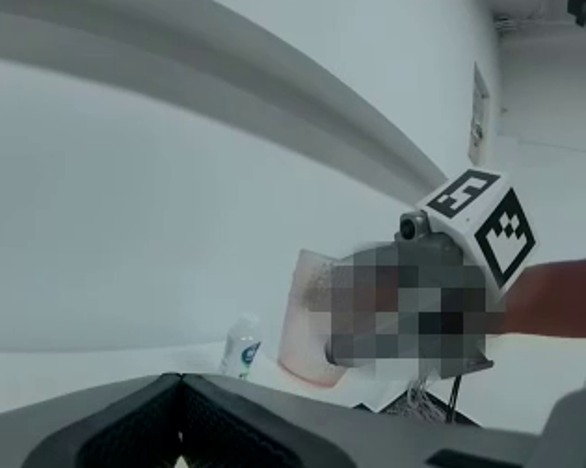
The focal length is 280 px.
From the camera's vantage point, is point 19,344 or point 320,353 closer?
point 320,353

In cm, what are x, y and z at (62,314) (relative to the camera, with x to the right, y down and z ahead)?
(-46.1, 17.6, 42.9)

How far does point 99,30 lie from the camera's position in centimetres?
37.8

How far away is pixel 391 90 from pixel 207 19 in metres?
0.585

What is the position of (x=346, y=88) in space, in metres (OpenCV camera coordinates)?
(0.149, -0.352, 0.685)

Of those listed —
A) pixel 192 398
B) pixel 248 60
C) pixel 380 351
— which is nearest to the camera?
pixel 192 398

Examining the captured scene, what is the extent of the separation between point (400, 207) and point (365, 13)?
0.851 metres

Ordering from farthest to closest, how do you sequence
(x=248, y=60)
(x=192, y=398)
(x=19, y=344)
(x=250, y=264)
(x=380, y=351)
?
(x=250, y=264) → (x=248, y=60) → (x=19, y=344) → (x=380, y=351) → (x=192, y=398)

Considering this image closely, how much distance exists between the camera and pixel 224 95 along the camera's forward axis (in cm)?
60.7

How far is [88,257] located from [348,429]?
1.857ft

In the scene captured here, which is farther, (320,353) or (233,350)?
(233,350)

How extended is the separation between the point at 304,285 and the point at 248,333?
1.179ft

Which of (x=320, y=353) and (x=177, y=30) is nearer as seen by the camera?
(x=320, y=353)

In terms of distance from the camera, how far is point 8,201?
1.055 ft

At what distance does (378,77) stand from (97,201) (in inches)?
31.22

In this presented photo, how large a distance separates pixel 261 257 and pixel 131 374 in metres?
0.460

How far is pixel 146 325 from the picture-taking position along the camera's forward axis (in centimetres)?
58.1

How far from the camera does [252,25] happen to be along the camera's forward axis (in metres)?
0.463

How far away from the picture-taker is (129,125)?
0.465 metres

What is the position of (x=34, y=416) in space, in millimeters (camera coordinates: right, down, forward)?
(-64, 52, 44)

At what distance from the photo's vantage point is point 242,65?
624 mm

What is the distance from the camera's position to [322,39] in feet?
1.932

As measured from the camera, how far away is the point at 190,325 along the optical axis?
676mm
